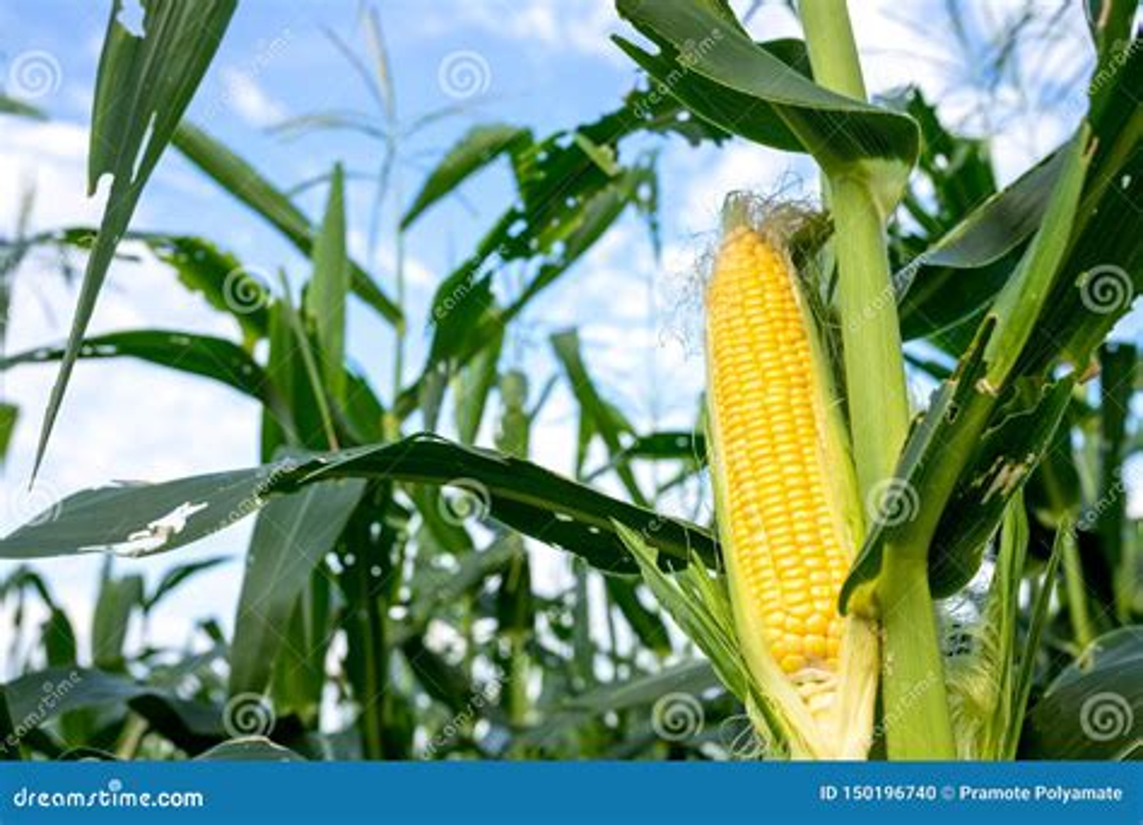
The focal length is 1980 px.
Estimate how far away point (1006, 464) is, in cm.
72.6
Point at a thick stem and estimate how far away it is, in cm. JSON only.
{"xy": [869, 336], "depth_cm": 72.2}
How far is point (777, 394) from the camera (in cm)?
76.4
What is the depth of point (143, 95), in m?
0.67
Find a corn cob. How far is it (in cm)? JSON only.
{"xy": [784, 495], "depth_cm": 74.3}
